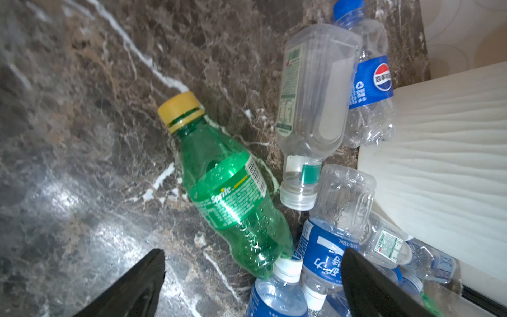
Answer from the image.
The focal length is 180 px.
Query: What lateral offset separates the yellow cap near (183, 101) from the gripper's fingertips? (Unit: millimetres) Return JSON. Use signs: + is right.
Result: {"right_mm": -48}
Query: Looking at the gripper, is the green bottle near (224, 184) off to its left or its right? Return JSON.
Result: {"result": "left"}
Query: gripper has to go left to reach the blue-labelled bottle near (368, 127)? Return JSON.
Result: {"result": false}
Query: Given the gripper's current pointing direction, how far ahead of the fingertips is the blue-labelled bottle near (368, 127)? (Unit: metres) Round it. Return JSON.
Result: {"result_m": 0.13}
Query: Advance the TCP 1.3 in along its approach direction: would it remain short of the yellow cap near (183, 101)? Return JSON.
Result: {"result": true}
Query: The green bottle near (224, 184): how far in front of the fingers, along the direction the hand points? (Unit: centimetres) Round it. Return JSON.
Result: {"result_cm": 5}
